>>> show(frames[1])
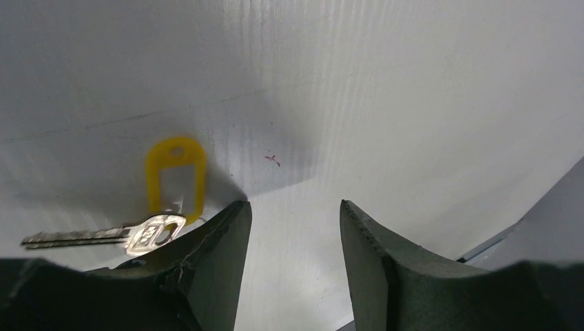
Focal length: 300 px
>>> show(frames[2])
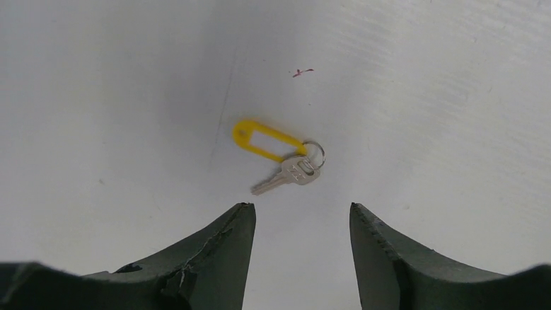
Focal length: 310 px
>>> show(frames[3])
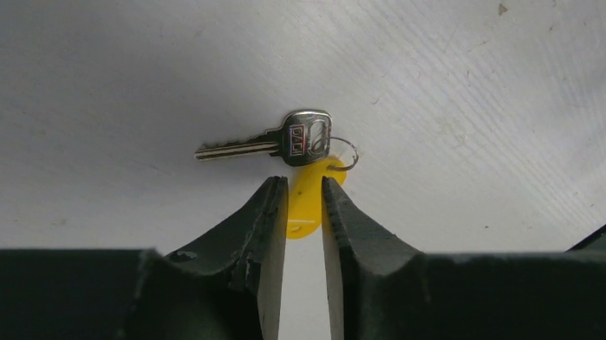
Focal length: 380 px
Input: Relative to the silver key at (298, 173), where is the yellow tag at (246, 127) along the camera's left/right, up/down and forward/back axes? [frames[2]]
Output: 3.2 centimeters left / 2.9 centimeters up / 1.8 centimeters back.
